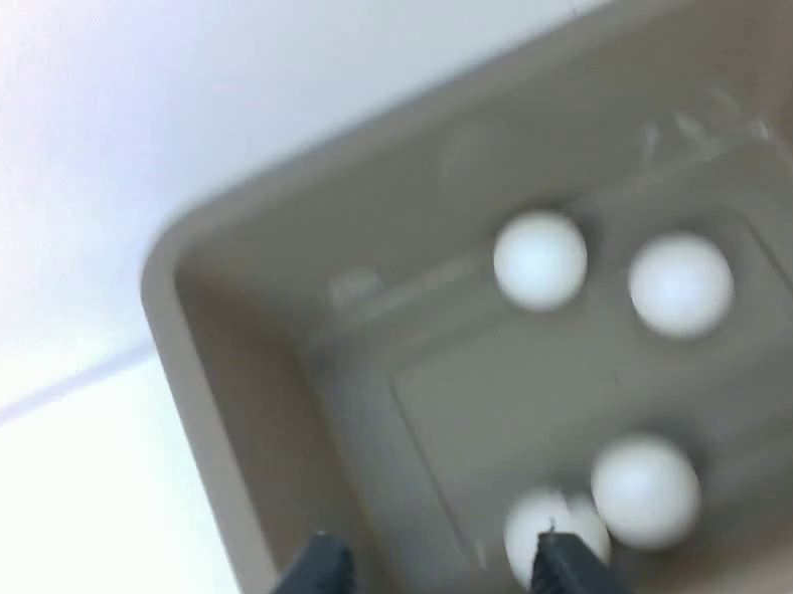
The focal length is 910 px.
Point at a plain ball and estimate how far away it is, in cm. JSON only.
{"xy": [539, 249], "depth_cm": 39.0}
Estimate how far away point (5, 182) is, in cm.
29.2
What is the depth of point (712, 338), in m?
0.391
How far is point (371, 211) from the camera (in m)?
0.362
